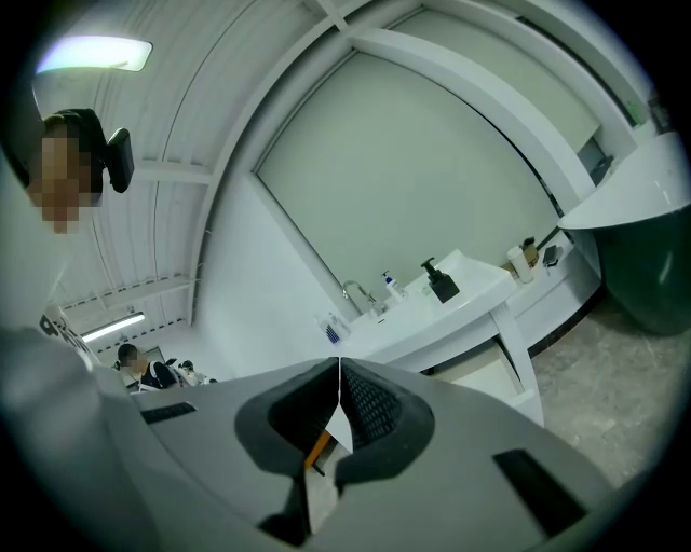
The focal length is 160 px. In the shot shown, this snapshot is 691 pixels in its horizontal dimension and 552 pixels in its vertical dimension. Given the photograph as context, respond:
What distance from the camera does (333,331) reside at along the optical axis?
0.993m

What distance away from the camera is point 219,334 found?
229.6cm

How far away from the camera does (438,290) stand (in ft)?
1.477

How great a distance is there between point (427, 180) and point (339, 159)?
610 millimetres

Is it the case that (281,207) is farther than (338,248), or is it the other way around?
(281,207)

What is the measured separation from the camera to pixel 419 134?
746mm

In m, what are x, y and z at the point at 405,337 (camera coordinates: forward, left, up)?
(0.382, -0.157, -0.151)

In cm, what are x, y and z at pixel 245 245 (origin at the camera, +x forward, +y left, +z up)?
(138.1, 91.0, 30.9)

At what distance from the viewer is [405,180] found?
866 mm

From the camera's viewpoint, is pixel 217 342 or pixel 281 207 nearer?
pixel 281 207

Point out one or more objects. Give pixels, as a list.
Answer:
- long bright lamp (93,54)

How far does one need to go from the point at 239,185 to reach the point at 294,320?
136.2cm

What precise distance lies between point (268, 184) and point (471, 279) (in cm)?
165.5

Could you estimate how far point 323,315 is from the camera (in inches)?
39.56

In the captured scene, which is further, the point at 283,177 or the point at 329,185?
the point at 283,177

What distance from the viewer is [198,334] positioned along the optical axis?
3.224 meters

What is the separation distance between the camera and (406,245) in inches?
37.80

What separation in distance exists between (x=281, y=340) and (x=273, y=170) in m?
1.588
